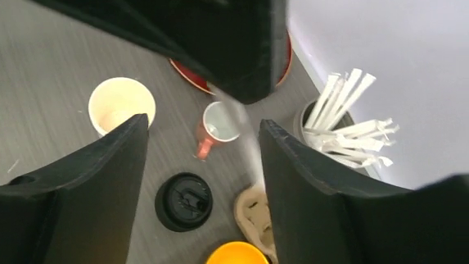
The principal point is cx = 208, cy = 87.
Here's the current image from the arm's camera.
How many cm is the black lid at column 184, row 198 from the camera along each axis? The axes are x right, y down, z forward; give signed x, y, z. (-3.7, 17.4, 50.0)
